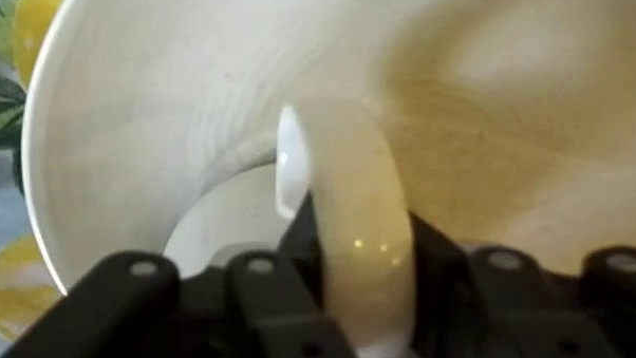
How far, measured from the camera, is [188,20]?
193 mm

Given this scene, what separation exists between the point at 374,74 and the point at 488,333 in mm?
111

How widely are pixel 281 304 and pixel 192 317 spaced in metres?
0.01

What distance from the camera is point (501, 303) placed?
0.398 ft

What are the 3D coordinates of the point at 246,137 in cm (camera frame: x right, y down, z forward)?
(-2.1, -1.2, 22.7)

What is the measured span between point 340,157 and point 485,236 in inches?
4.12

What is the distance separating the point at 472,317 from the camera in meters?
0.13

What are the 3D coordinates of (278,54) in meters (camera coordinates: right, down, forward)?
(-0.011, -0.034, 0.209)

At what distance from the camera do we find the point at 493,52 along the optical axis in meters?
0.21

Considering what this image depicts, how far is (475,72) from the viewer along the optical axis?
0.22 m

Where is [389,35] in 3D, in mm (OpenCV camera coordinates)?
(19, -39, 210)

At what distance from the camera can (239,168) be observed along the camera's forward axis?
233 mm

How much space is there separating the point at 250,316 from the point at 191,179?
126mm

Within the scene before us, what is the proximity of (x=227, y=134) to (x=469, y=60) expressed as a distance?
0.230 ft

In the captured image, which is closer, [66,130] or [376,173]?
[376,173]

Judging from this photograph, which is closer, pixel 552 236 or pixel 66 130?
pixel 66 130

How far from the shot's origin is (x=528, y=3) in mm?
205

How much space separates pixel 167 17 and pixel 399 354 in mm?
98

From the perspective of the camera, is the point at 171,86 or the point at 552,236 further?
the point at 552,236

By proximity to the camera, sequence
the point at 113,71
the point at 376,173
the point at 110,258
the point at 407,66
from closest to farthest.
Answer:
1. the point at 110,258
2. the point at 376,173
3. the point at 113,71
4. the point at 407,66

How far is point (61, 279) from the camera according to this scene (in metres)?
0.23

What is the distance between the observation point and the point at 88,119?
0.666 feet

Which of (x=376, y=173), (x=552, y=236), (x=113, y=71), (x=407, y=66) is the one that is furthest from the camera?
(x=552, y=236)
